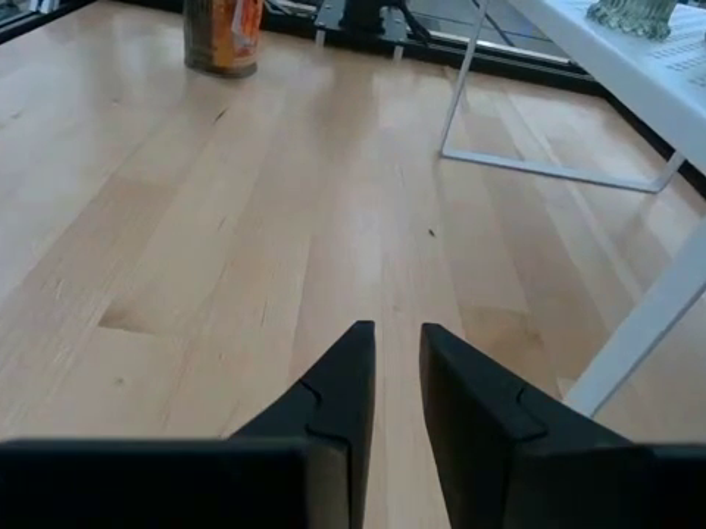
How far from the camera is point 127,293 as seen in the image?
0.25 metres

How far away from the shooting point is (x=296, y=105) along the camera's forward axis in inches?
18.53

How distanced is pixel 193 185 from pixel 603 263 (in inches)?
11.93

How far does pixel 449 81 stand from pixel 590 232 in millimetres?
315

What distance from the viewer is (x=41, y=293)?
24.0cm

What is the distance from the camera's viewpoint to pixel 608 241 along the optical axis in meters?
0.38

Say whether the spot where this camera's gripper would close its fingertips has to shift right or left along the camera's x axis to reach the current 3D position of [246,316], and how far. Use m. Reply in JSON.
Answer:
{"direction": "left", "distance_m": 0.068}

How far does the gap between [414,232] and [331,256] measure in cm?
6.9

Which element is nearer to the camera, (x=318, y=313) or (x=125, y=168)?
(x=318, y=313)

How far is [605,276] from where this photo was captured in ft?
1.11

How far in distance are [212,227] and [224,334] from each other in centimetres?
9.0

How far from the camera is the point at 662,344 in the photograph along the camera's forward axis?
0.29 metres

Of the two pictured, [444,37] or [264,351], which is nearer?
[264,351]

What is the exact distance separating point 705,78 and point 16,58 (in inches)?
21.07

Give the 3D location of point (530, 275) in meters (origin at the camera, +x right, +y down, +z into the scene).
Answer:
(0.121, 0.007, 0.324)

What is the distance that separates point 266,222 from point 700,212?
1.349 feet

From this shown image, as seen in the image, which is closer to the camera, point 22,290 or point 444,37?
point 22,290

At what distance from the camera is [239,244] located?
0.972 feet

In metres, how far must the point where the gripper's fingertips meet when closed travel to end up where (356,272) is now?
0.19

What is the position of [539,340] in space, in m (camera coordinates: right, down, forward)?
(0.109, 0.044, 0.277)

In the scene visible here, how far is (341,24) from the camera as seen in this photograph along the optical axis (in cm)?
64.0

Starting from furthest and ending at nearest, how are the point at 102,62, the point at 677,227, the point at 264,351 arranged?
the point at 102,62
the point at 677,227
the point at 264,351

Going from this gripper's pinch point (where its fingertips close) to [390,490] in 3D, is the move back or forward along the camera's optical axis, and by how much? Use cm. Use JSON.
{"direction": "forward", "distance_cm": 8.6}

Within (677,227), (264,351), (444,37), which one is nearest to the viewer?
(264,351)

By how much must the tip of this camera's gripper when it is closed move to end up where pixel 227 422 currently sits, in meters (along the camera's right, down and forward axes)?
(-0.066, 0.050, 0.096)

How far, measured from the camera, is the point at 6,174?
30.9 cm

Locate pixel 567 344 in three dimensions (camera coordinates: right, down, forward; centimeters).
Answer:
(12.6, 4.7, 27.9)
